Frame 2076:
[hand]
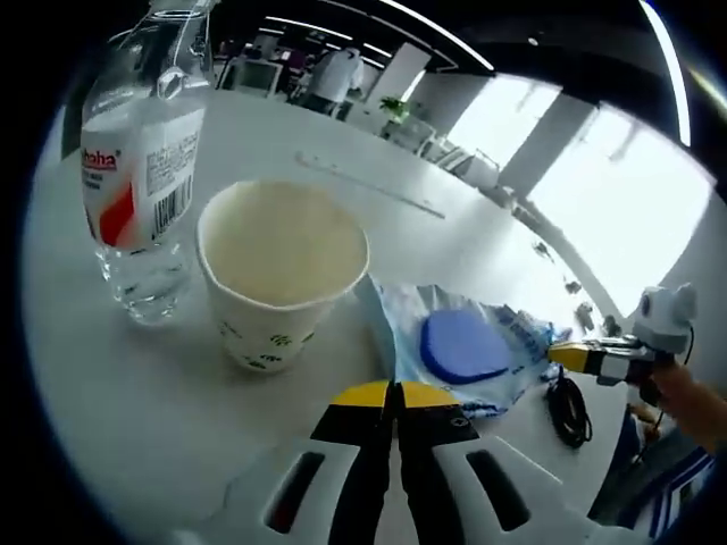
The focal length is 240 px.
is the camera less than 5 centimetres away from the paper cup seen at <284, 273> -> no
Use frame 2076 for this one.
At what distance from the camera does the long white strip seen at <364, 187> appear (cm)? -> approximately 36.2 centimetres
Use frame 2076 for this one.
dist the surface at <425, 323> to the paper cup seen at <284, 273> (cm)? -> approximately 11.7 centimetres
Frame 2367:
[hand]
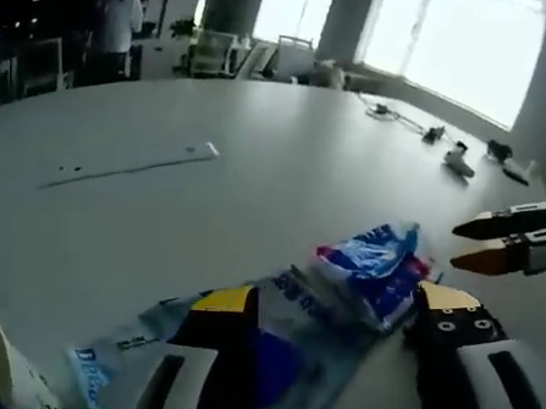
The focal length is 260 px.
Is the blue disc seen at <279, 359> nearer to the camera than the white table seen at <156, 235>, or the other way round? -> the blue disc
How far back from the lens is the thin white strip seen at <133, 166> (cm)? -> approximately 34.3 centimetres
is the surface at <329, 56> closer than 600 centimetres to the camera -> yes
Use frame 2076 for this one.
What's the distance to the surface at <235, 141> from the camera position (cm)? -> approximately 27.9 centimetres
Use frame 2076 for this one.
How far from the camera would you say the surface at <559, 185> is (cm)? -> approximately 200.9 centimetres
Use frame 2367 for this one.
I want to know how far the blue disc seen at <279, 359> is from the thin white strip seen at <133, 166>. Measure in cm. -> approximately 31.9 centimetres
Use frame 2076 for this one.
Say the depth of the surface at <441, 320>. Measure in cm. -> approximately 19.4 centimetres
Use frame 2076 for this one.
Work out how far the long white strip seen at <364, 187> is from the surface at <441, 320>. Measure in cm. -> approximately 25.9 centimetres
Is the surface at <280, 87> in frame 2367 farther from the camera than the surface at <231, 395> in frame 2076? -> yes
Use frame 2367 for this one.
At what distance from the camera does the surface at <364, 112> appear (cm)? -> approximately 89.4 centimetres
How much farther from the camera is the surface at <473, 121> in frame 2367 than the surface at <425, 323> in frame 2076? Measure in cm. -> 133.7 centimetres
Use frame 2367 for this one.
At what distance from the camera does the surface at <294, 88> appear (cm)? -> approximately 101.7 centimetres
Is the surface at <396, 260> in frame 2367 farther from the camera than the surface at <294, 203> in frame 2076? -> yes
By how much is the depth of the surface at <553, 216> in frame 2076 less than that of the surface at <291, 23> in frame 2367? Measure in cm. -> 93.8 centimetres
